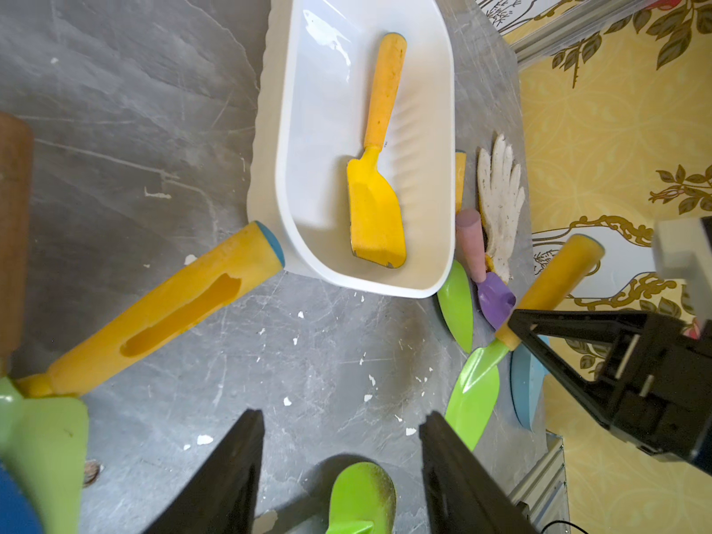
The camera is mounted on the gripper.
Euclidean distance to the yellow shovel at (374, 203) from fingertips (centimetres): 19
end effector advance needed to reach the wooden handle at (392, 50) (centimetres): 26
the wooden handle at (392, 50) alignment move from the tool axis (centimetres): right: 5, then up: 12
